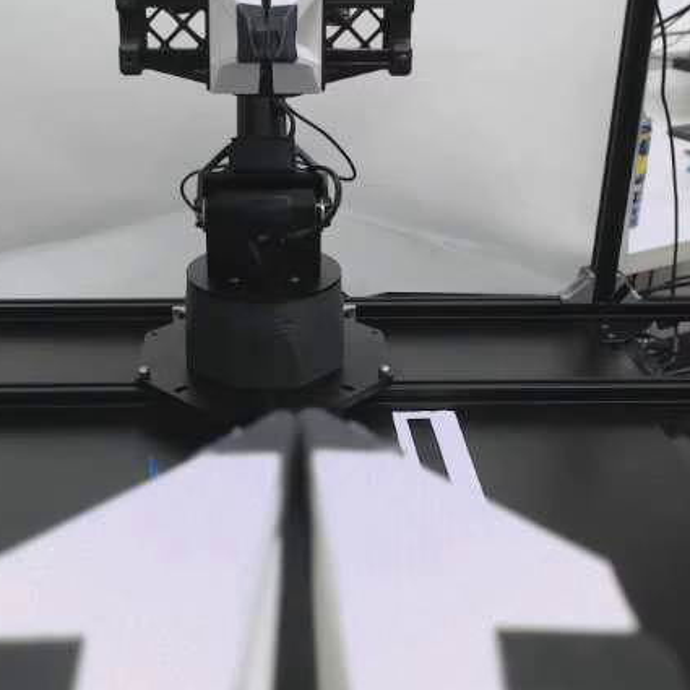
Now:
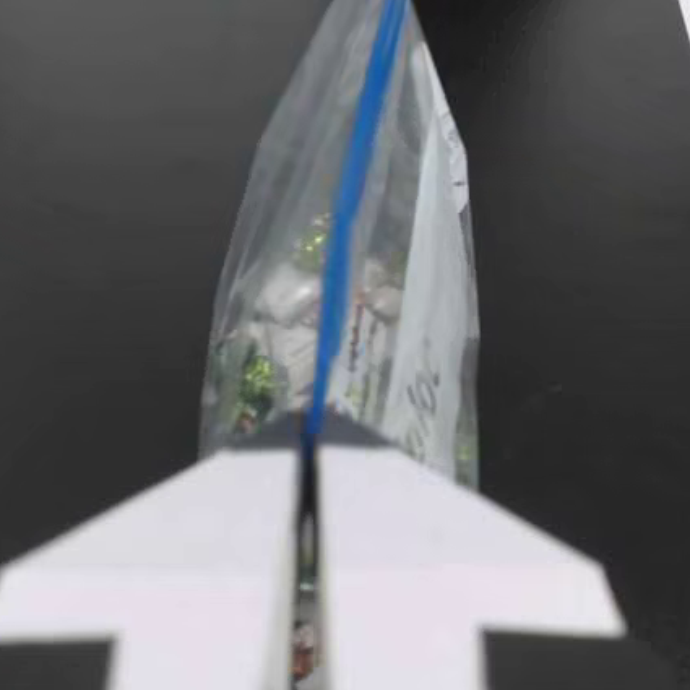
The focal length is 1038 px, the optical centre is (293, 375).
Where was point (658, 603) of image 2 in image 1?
out of view
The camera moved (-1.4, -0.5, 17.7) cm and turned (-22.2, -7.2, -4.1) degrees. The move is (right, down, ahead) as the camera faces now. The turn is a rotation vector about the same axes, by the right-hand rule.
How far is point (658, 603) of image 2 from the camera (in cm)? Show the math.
Same point in image 1: out of view, so can't triangulate
Depth ≈ 27.0 cm
